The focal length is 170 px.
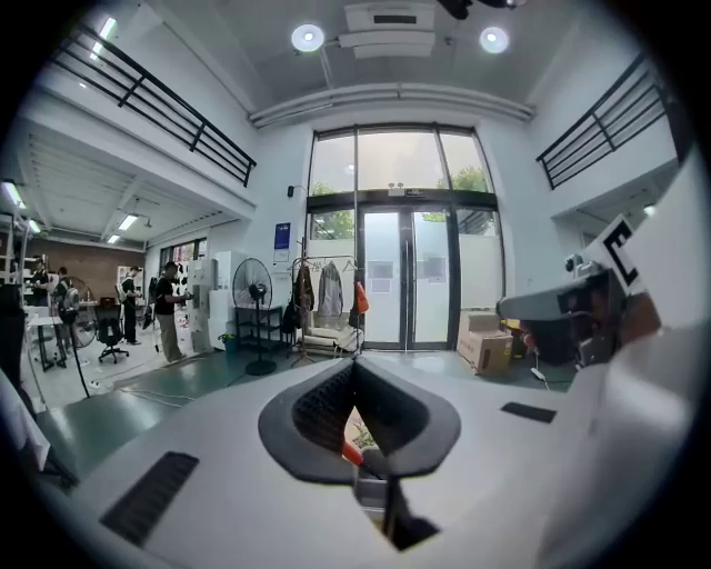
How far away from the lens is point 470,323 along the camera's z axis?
2.02 m

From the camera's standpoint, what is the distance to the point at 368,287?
2.75m

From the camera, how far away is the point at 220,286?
8.095 feet

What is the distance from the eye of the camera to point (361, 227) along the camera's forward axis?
2.79 m

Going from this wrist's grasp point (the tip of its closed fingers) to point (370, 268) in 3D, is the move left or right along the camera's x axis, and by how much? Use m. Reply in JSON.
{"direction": "right", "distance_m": 0.280}

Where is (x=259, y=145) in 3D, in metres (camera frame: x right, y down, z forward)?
(-2.142, -3.088, 2.911)

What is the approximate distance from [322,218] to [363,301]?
1.74 m

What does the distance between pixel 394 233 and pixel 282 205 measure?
2.04 metres

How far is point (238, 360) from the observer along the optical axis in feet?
6.58

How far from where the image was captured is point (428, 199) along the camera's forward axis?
257.2 centimetres

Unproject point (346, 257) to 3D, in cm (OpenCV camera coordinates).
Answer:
(-10.8, -34.4, 252.7)

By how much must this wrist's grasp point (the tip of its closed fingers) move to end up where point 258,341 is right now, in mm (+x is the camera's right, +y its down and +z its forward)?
(-1260, 768, 1858)

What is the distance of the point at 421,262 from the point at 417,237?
1.429 ft

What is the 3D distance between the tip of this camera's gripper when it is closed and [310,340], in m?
2.75

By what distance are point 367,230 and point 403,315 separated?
1542 mm

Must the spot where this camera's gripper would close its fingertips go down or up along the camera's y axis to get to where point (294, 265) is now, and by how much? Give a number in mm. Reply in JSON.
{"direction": "up", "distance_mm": 290}

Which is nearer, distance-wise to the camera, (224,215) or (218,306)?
(218,306)

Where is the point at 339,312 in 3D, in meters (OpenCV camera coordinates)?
(-0.212, 0.510, 2.538)

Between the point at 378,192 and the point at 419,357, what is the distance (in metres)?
2.79

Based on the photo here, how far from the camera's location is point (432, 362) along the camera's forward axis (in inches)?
82.41

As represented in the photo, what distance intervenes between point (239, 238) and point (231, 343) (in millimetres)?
1957

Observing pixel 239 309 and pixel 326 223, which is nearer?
pixel 239 309

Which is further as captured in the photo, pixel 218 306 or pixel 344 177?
pixel 344 177

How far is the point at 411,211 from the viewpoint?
267.2 centimetres

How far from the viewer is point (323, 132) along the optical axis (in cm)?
297.3
